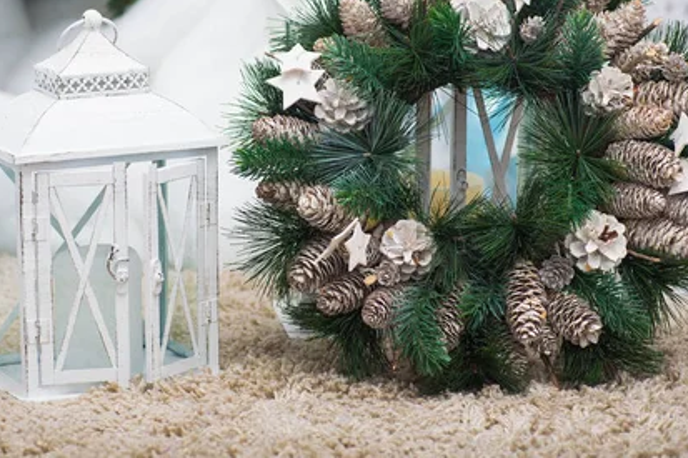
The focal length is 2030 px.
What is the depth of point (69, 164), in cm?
149.7
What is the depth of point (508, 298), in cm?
148.3
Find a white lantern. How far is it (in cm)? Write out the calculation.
Location: (94, 227)
Opposite edges: (94, 383), (97, 14)
Size in the image = √((97 - 94)² + (383 - 14)²) = 369 px
Real size ≈ 27.8 cm
Distance from the camera = focal length × real size / size in the image = 2030 × 27.8 / 369 = 152.9 cm
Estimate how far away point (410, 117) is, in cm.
151.9
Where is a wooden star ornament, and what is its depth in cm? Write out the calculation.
Location: (297, 75)
Opposite edges: (292, 105), (299, 44)
Size in the image = √((299 - 292)² + (105 - 44)²) = 61 px
Real size ≈ 4.6 cm
Distance from the camera = focal length × real size / size in the image = 2030 × 4.6 / 61 = 153.1 cm
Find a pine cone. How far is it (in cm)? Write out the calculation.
Location: (525, 303)
Opposite edges: (523, 262), (527, 345)
Size in the image = √((527 - 523)² + (345 - 262)²) = 83 px
Real size ≈ 6.0 cm
Distance from the camera = focal length × real size / size in the image = 2030 × 6.0 / 83 = 146.7 cm
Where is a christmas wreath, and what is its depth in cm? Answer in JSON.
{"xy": [567, 125], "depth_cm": 149.4}
